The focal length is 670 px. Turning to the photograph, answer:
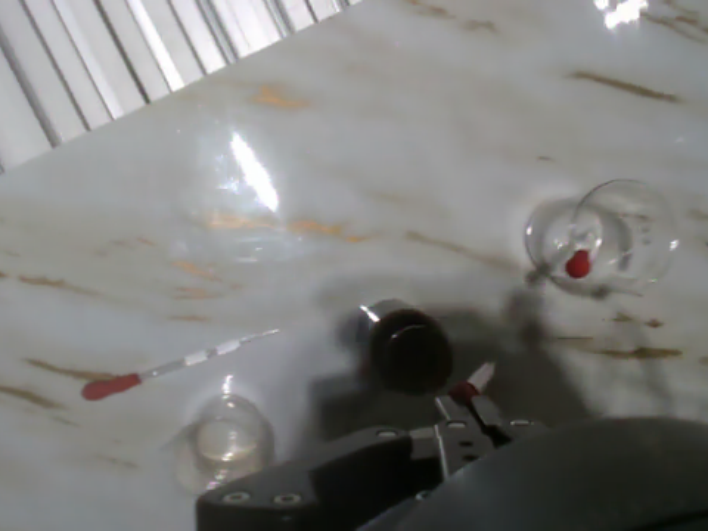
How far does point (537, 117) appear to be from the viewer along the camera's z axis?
50.8 cm

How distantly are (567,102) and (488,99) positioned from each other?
0.200 ft

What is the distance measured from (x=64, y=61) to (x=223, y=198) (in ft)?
0.477

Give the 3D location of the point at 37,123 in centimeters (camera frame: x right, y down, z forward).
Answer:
(-22.3, -10.1, 47.4)

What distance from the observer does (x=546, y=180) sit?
51.1 centimetres

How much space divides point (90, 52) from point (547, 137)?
340 mm

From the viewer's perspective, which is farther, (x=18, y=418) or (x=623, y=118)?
(x=623, y=118)

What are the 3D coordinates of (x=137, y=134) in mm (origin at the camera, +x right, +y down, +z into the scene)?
(-155, -94, 480)

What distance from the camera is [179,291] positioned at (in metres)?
0.487

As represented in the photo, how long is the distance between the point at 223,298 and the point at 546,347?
24.9 cm

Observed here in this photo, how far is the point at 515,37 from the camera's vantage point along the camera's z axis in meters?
0.504

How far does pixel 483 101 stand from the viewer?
50.4cm

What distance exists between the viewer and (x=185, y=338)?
48.8 centimetres

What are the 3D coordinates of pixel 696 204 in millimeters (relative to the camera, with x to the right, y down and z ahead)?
(268, -48, 524)

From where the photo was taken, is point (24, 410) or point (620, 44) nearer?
point (24, 410)

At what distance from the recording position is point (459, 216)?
506 millimetres

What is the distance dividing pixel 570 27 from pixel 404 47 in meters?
0.128

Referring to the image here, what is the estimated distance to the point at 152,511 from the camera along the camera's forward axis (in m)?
0.488

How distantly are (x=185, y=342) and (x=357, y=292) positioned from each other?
13.2 centimetres

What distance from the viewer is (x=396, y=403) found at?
0.506m

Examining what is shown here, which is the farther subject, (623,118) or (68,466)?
(623,118)
